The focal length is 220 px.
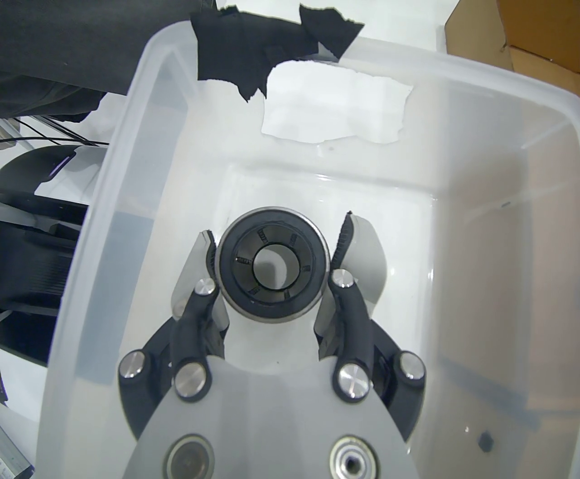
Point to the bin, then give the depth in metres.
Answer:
(149, 68), 0.083 metres

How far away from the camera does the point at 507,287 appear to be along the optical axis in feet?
0.347

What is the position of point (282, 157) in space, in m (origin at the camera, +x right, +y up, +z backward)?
(-0.003, 0.056, -0.170)

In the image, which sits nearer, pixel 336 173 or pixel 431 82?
pixel 431 82

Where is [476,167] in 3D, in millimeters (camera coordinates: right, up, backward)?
(123, 40, -133)

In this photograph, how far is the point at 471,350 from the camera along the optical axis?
0.120 meters

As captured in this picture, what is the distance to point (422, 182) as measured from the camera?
0.165 meters

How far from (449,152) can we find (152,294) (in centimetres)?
22.3

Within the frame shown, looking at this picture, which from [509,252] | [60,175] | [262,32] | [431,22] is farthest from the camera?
[60,175]

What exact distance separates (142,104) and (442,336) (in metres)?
0.215

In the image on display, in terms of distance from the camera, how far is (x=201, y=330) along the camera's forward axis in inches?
2.82

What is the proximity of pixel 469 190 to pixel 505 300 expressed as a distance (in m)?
0.076

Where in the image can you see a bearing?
(272, 297)

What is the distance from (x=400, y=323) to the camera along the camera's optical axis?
0.157m

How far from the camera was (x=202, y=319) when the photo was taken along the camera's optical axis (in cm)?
7.6

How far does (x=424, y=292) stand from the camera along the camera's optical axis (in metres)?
0.160

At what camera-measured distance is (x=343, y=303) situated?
0.080 m

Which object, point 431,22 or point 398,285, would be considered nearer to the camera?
point 398,285

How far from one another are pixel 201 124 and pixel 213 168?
46 millimetres
